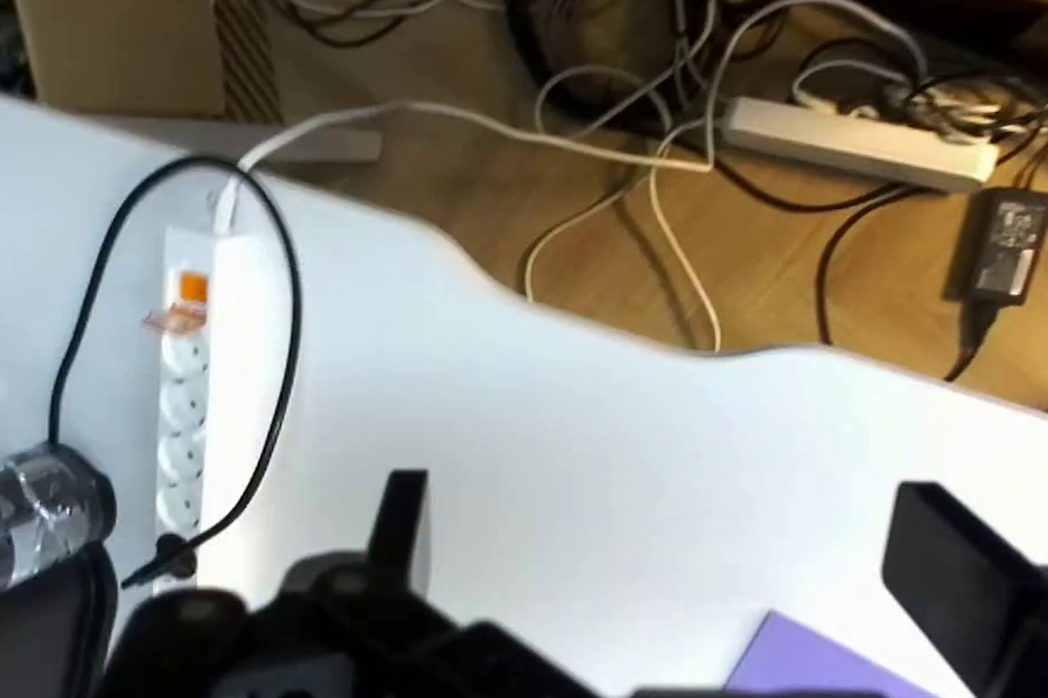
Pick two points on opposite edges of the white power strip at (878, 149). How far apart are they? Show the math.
Actual size ≈ 30.0 cm
Opposite edges: (725, 118), (992, 172)
Apparent size = sqrt((992 - 725)^2 + (172 - 118)^2) = 272 px
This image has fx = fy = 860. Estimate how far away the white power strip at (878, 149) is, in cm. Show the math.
Depth = focal length * actual size / apparent size = 860 * 30.0 / 272 = 94.9 cm
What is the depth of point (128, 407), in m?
0.684
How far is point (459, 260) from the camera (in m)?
0.549
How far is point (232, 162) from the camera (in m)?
0.579
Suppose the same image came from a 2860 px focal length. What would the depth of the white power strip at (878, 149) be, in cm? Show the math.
Depth = focal length * actual size / apparent size = 2860 * 30.0 / 272 = 315.4 cm
